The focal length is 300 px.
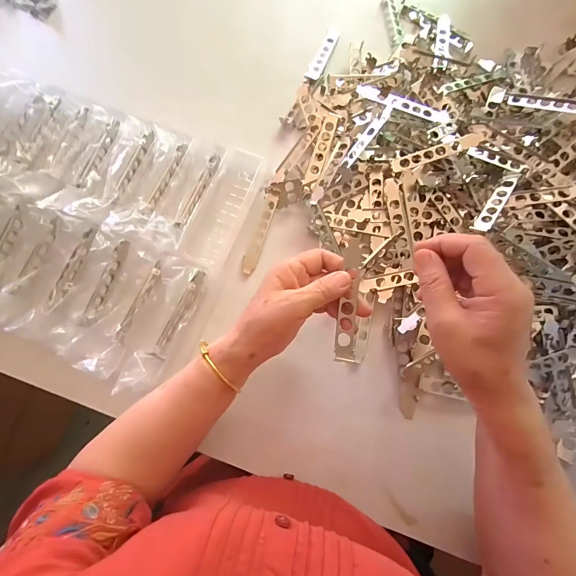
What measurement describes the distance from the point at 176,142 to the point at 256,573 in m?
0.474

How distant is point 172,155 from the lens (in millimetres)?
429

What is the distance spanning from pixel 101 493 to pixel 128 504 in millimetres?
27

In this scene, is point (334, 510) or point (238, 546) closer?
point (238, 546)

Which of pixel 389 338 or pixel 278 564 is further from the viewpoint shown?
pixel 389 338

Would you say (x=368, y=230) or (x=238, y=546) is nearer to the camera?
(x=238, y=546)

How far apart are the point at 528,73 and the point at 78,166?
66.6 cm

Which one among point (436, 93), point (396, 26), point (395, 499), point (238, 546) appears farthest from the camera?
point (396, 26)

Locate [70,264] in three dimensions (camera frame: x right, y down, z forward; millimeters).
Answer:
(-289, -32, 405)

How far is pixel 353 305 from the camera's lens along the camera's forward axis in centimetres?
30.2

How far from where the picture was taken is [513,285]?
0.717 ft

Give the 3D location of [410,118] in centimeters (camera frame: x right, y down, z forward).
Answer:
(17.0, -23.5, 42.3)

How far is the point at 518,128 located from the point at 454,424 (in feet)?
1.348

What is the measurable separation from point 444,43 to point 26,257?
2.220 ft

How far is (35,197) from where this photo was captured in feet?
1.328

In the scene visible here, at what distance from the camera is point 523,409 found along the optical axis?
0.234 m

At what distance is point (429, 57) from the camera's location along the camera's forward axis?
0.449m

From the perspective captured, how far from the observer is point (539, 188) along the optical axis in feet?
1.275

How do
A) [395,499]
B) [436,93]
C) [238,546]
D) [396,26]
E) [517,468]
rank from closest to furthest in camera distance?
[238,546], [517,468], [395,499], [436,93], [396,26]

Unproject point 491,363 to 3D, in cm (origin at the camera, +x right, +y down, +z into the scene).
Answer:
(15.0, 5.5, 22.4)

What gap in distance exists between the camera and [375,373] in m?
0.386

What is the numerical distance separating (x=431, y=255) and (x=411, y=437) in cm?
23.9

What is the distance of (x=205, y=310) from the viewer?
403 mm
